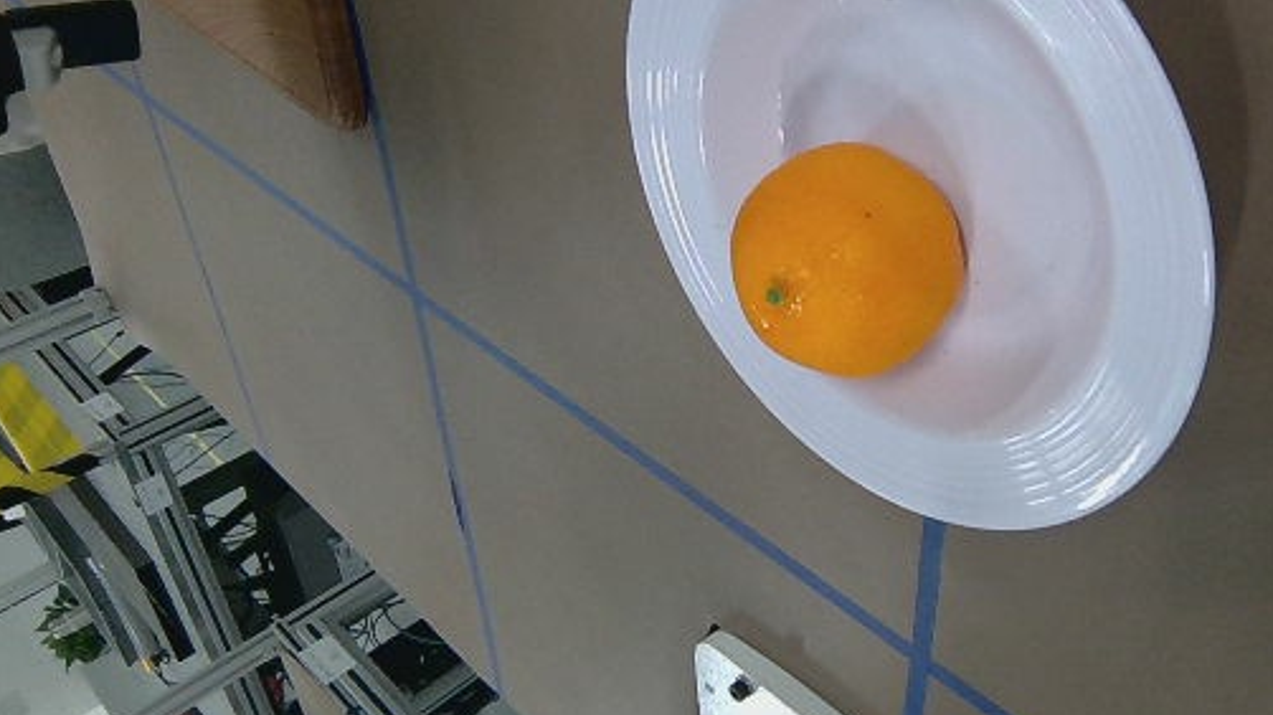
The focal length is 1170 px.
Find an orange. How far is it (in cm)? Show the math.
Pixel: (848, 247)
Edges: (745, 200), (943, 318)
Apparent size = √((943 - 745)² + (318 - 200)²) = 230 px
True size ≈ 7.1 cm
Depth = focal length × true size / apparent size = 1170 × 7.1 / 230 = 36.1 cm
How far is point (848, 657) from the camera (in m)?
0.540
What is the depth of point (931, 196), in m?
0.356
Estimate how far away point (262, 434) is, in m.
1.140
